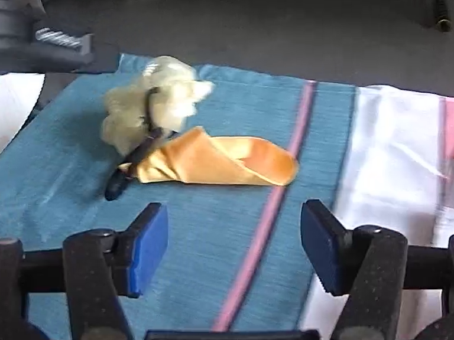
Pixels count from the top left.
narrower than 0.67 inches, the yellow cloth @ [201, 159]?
no
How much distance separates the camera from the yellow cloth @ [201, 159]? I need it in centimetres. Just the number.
28
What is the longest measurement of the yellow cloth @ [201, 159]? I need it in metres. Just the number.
0.09
